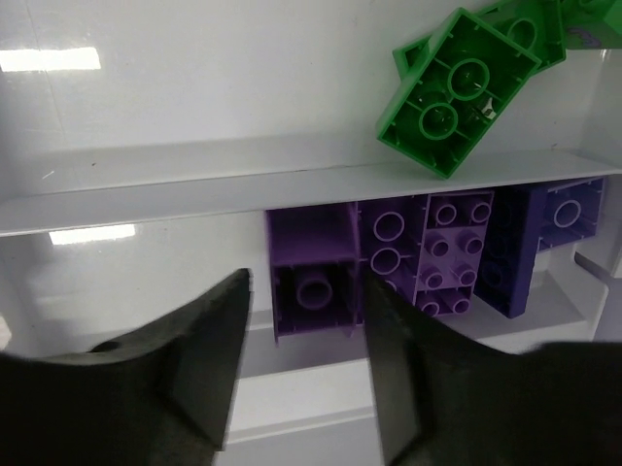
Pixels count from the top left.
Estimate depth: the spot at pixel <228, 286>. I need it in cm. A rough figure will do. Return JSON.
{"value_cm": 12}
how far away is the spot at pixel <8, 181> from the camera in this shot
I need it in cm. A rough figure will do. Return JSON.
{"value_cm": 14}
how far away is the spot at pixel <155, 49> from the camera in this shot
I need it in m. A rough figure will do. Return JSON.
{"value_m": 0.14}
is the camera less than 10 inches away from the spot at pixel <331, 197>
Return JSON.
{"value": true}
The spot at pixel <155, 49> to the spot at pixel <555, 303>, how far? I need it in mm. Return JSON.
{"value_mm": 220}
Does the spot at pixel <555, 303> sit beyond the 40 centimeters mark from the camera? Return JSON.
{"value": false}
